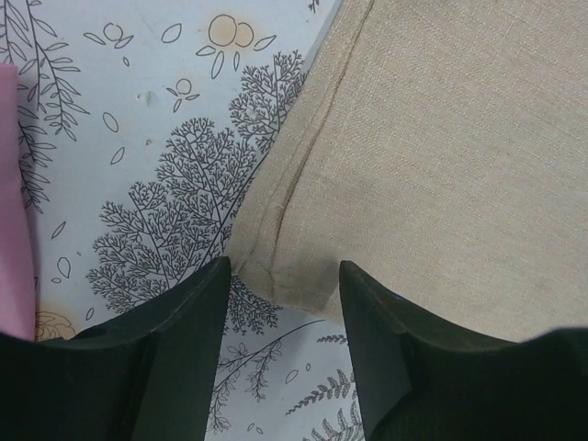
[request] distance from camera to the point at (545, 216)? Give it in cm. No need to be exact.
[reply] 18cm
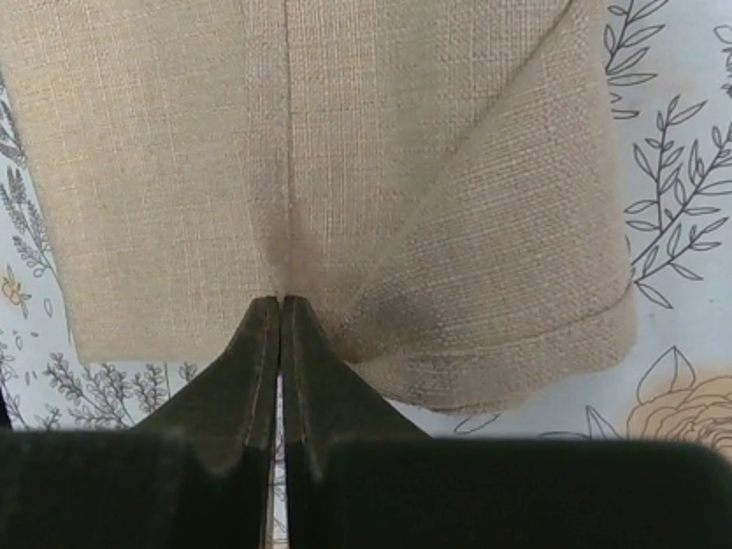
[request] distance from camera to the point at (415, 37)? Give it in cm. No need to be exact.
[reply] 14cm
